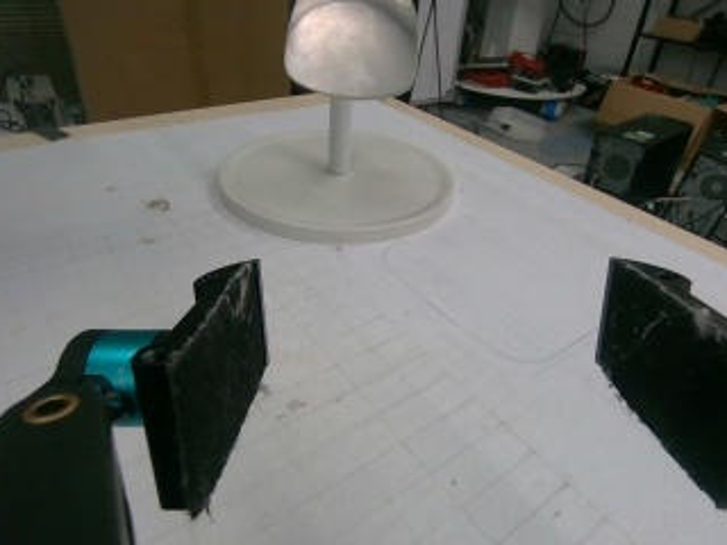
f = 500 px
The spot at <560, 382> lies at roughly 0.267 metres from the camera.
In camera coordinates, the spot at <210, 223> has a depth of 0.386 metres.
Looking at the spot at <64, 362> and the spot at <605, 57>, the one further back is the spot at <605, 57>.
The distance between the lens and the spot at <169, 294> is 0.314 metres.
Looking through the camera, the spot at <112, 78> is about 1.710 metres away.
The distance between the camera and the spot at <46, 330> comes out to 0.283 metres.
